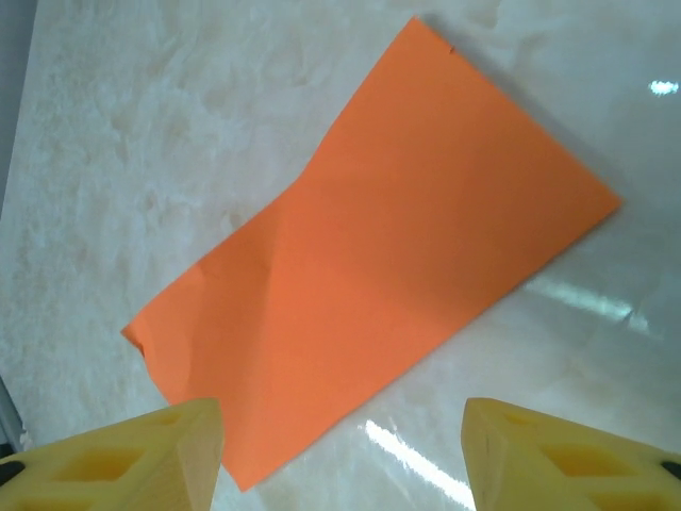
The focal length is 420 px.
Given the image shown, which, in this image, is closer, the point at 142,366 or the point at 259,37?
the point at 259,37

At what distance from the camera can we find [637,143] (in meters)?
0.113

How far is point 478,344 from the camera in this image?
0.136m

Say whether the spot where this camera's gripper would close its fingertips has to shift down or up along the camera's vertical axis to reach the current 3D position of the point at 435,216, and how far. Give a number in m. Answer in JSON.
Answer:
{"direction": "up", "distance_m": 0.050}

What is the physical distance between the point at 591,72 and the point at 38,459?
0.159 meters

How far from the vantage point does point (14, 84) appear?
1.605 ft

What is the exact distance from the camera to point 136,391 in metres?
0.270

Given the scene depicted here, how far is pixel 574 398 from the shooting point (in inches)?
4.64

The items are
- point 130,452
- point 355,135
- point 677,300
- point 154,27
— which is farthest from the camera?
point 154,27

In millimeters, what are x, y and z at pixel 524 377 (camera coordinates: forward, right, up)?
(126, 56, -36)

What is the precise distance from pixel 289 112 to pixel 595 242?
0.141 meters

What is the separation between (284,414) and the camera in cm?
17.9

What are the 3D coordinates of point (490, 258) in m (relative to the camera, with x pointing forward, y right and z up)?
(0.134, 0.048, 0.001)

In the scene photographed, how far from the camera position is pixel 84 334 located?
32.6 cm

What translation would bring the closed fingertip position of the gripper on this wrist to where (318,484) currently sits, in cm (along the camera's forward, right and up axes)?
(7.9, -1.0, -5.8)

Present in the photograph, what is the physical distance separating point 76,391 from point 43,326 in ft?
0.325

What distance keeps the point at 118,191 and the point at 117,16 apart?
0.145 meters

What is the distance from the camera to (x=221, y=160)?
0.229 metres

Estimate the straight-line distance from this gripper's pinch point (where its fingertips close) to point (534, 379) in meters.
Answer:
0.065

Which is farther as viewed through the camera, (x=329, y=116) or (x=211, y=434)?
(x=329, y=116)

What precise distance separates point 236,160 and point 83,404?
0.239 m

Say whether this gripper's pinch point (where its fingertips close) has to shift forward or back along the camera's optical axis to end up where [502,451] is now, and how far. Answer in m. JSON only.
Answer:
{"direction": "back", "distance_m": 0.021}

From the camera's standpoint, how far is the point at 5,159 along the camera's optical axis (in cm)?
49.7

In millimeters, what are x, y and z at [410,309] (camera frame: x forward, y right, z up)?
(150, 25, -18)

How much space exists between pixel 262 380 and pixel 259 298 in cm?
3.6

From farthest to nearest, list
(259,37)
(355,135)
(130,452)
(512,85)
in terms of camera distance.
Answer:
(259,37) → (355,135) → (512,85) → (130,452)

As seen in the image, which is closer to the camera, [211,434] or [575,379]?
[211,434]
